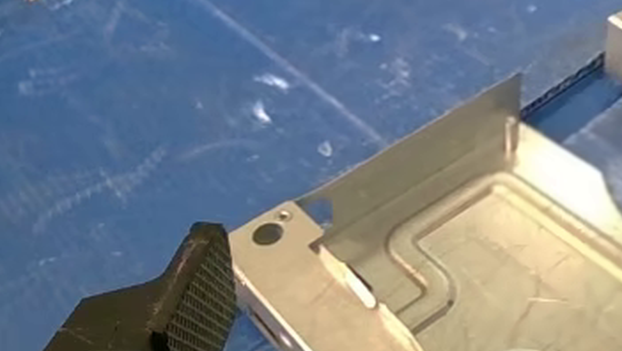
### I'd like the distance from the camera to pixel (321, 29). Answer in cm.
31.8

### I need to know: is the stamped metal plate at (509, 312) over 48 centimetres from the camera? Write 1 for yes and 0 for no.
0

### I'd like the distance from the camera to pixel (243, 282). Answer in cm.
20.2

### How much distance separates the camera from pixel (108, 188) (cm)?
27.1

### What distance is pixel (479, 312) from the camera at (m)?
0.205

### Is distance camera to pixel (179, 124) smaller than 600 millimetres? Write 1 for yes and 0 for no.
1

